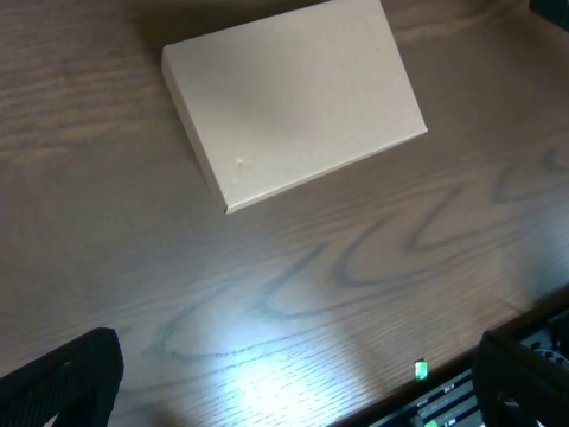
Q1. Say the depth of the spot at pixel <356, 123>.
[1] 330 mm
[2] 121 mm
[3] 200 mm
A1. [1] 330 mm

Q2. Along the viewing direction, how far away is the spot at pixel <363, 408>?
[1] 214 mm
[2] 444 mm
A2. [2] 444 mm

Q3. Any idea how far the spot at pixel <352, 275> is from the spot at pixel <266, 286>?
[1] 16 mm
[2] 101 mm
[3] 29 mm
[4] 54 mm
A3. [2] 101 mm

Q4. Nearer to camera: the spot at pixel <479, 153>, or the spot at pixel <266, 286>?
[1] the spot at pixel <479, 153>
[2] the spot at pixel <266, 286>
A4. [2] the spot at pixel <266, 286>

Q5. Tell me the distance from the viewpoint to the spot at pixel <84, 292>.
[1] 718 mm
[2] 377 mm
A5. [2] 377 mm

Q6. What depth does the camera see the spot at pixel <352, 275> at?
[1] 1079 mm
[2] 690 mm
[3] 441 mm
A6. [3] 441 mm

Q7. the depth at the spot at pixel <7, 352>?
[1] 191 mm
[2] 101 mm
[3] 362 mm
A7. [3] 362 mm

